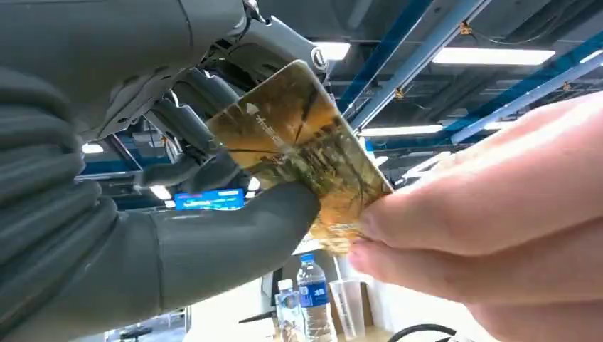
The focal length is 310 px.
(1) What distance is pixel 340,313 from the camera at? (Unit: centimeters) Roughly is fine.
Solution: ~75 cm
